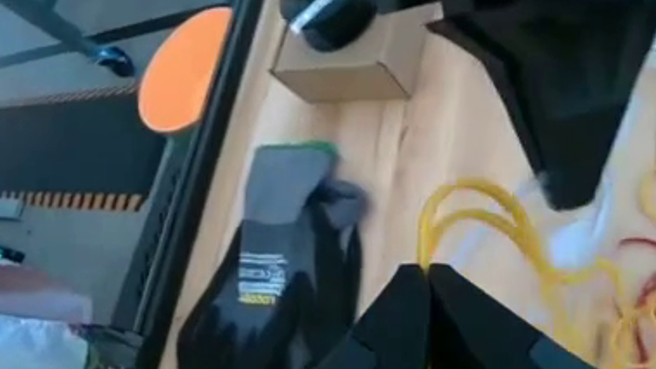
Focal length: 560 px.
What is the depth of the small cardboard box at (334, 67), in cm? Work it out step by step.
Physical size ≈ 11.7 cm
Edges: (277, 78), (421, 51)
Size in pixels = √((421 − 277)² + (78 − 51)²) = 147 px
Depth = focal length × physical size / size in pixels = 560 × 11.7 / 147 = 44.6 cm
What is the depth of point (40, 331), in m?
1.107
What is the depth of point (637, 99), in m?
0.349
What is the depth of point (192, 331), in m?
0.415
